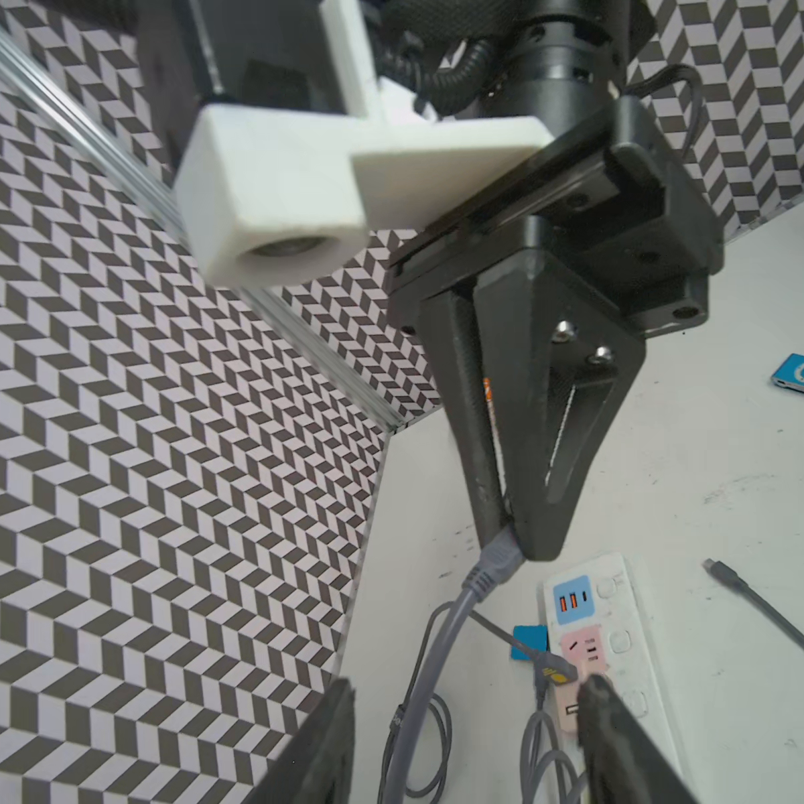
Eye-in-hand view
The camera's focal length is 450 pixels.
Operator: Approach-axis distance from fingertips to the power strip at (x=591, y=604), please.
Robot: Approx. 0.213m.
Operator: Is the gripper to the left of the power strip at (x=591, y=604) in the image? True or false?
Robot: True.
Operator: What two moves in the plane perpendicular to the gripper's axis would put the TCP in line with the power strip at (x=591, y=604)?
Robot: Right by 0.121m and down by 0.201m.
